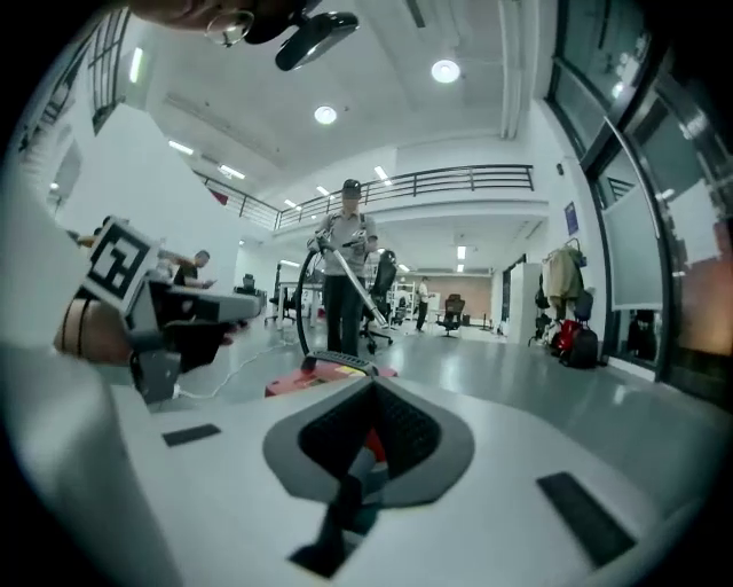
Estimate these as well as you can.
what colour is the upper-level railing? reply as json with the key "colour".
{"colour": "black"}
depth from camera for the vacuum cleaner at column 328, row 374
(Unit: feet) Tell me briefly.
0.9 feet, roughly.
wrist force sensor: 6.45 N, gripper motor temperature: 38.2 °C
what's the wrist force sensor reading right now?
the wrist force sensor reads 6.45 N.
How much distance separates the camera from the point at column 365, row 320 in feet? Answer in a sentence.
That's 7.6 feet.
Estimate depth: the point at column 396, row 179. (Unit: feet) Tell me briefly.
Maybe 12.8 feet.
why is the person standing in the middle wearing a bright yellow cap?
the cap on the person standing in the middle is actually dark, not bright yellow.
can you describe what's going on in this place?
it's a big indoor space with white walls, a shiny floor and an upper level with a railing. someone in a cap stands in the middle holding a long metal tube with a hose, and a few other people are around the room. there are office chairs further back, and coats and bags by the glass doors on the right.
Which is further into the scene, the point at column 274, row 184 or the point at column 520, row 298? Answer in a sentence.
The point at column 274, row 184 is the more distant one.
